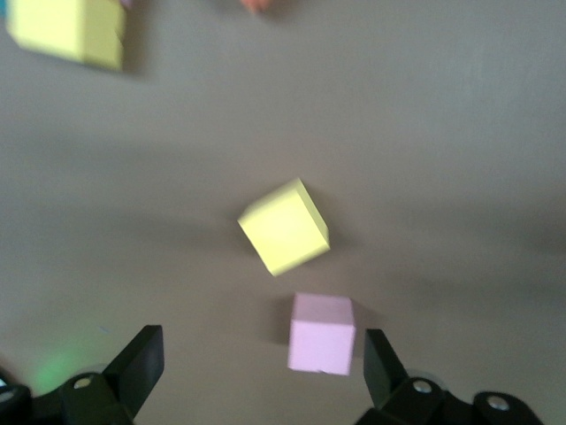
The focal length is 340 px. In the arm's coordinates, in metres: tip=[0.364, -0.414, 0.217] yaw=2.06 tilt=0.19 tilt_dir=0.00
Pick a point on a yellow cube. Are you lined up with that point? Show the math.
Yellow cube: at (284, 225)
Going straight down, the gripper lands at: (290, 237)
Error right in the image ≈ -0.005 m
Error up in the image ≈ 0.012 m
Image right, in the arm's axes = (cos(yaw), sin(yaw)) = (cos(2.06), sin(2.06)) = (-0.470, 0.883)
Image up, in the arm's axes = (-sin(yaw), cos(yaw)) = (-0.883, -0.470)
Move = error right · image right + error up · image up = -0.005 · (-0.470, 0.883) + 0.012 · (-0.883, -0.470) = (-0.008, -0.010) m
Goal = tip + move = (0.364, -0.414) + (-0.008, -0.010) = (0.356, -0.424) m
Length of the move = √((-0.008)² + (-0.010)²) = 0.013 m
Lined up (within 0.02 m)? 0.013 < 0.02, so yes
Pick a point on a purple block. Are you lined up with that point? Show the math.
Purple block: at (323, 327)
Going straight down, the gripper lands at: (290, 237)
Error right in the image ≈ 0.032 m
Error up in the image ≈ -0.095 m
Image right, in the arm's axes = (cos(yaw), sin(yaw)) = (cos(2.06), sin(2.06)) = (-0.470, 0.883)
Image up, in the arm's axes = (-sin(yaw), cos(yaw)) = (-0.883, -0.470)
Move = error right · image right + error up · image up = 0.032 · (-0.470, 0.883) + (-0.095) · (-0.883, -0.470) = (0.069, 0.073) m
Goal = tip + move = (0.364, -0.414) + (0.069, 0.073) = (0.433, -0.341) m
Length of the move = √(0.069² + 0.073²) = 0.100 m
Lined up (within 0.02 m)? 0.100 ≥ 0.02, so no
